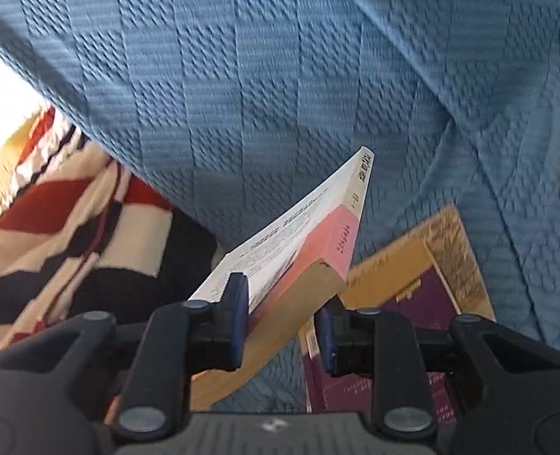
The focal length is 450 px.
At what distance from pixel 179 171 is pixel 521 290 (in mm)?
421

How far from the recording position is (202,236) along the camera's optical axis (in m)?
0.661

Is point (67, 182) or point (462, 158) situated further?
point (67, 182)

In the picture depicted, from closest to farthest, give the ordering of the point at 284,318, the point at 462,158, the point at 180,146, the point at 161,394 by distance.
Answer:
the point at 161,394, the point at 284,318, the point at 462,158, the point at 180,146

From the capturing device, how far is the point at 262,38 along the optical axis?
42.5 cm

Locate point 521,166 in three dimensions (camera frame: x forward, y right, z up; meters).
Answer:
(0.365, 0.217, 0.051)

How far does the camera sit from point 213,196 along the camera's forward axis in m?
0.587

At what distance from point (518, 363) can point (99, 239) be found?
60.0 cm

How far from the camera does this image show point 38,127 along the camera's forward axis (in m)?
1.379

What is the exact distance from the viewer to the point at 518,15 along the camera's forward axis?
355mm

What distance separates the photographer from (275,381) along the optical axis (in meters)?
0.453

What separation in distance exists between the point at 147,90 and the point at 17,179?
117.9cm

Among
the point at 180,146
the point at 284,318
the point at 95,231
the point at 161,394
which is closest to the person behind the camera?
the point at 161,394

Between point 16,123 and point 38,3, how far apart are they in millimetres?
1653

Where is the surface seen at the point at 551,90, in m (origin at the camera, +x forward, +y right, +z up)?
(0.368, 0.264, 0.127)

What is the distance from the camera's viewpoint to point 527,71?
0.389m

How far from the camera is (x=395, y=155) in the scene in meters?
0.479

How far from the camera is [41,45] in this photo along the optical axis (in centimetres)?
45.6

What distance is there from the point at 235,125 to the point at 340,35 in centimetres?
16.4

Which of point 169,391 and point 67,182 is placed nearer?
point 169,391

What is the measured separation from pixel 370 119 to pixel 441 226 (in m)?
0.149

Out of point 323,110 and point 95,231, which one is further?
point 95,231

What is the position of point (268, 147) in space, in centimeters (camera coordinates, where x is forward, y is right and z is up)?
(52.2, -1.4, 9.3)
